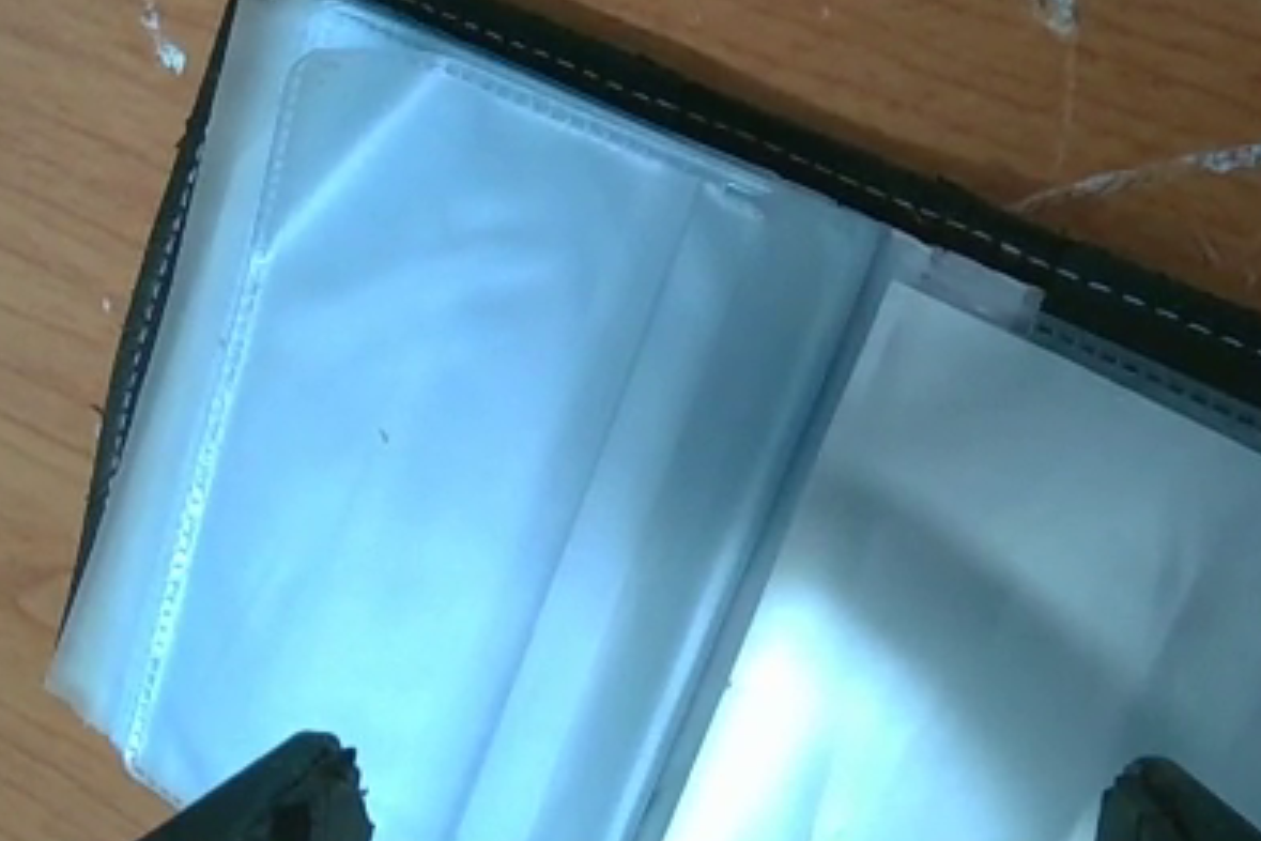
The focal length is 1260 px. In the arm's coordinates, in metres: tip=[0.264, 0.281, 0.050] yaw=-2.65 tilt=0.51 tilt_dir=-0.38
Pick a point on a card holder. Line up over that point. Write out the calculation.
Card holder: pixel (742, 521)
Spot straight below the gripper: (844, 678)
Offset right in the picture ~ -0.010 m
Offset up in the picture ~ 0.015 m
Picture right, in the arm's axes = (cos(yaw), sin(yaw)) = (cos(-2.65), sin(-2.65)) = (-0.882, -0.472)
Picture up, in the arm's axes = (-sin(yaw), cos(yaw)) = (0.472, -0.882)
Move = offset right * picture right + offset up * picture up = -0.010 * (-0.882, -0.472) + 0.015 * (0.472, -0.882) = (0.016, -0.009) m
Goal = tip + move = (0.264, 0.281) + (0.016, -0.009) = (0.280, 0.272) m
Distance to move = sqrt(0.016**2 + (-0.009)**2) = 0.018 m
Lined up before the move (within 0.02 m)? 0.018 < 0.02, so yes
